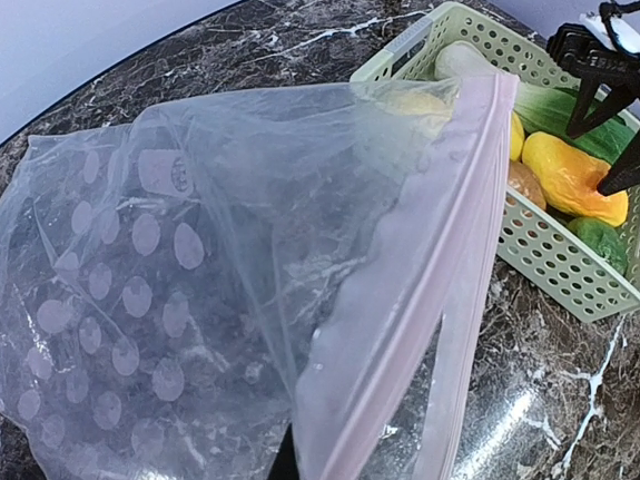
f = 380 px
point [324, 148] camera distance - 32 cm
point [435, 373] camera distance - 26 cm
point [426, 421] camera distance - 25 cm
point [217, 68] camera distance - 38 cm
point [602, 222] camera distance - 26 cm
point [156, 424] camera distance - 23 cm
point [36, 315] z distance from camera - 25 cm
